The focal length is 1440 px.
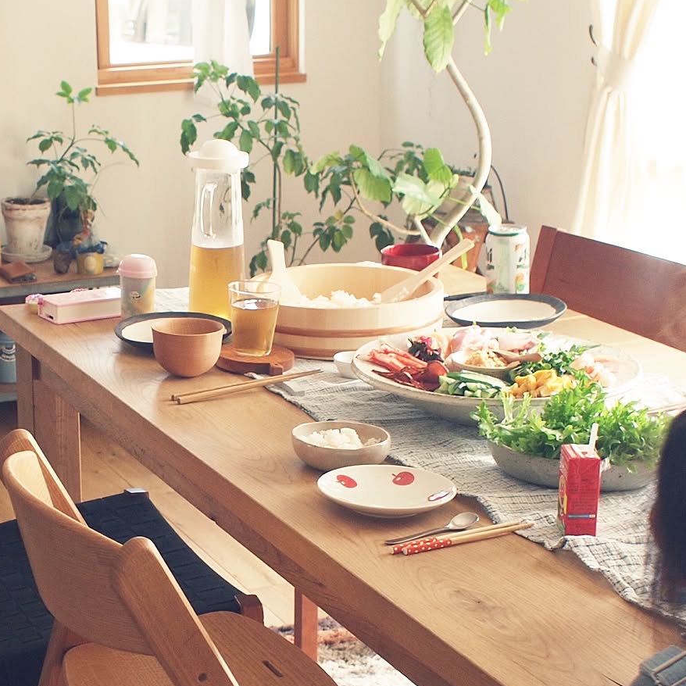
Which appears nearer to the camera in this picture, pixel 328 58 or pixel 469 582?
pixel 469 582

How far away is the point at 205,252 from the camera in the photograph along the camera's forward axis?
2.47 meters

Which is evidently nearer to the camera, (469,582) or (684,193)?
(469,582)

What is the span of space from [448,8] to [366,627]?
1.91 m

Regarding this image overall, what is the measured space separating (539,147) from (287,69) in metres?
1.06

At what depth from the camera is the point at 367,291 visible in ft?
8.49

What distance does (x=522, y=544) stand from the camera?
159 centimetres

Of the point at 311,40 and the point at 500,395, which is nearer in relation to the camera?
the point at 500,395

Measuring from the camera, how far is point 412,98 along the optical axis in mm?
4869

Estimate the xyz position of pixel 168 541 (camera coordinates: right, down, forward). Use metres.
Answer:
(-0.27, 0.31, 2.25)

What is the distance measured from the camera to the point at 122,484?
3897 mm

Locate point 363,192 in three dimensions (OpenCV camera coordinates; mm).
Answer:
(57, -405, 3921)

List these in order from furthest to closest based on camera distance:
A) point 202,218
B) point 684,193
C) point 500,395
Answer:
1. point 684,193
2. point 202,218
3. point 500,395

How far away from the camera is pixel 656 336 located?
2.63 metres

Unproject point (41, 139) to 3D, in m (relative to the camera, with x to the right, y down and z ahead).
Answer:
(-0.92, -0.62, 4.49)

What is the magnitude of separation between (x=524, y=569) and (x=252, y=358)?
838mm

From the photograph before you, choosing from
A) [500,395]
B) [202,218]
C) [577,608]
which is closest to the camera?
[577,608]

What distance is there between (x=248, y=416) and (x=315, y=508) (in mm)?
375

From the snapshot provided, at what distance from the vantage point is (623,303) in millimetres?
2703

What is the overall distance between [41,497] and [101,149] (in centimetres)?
314

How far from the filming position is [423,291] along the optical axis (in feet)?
8.17

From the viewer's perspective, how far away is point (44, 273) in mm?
4296

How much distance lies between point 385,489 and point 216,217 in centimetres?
86
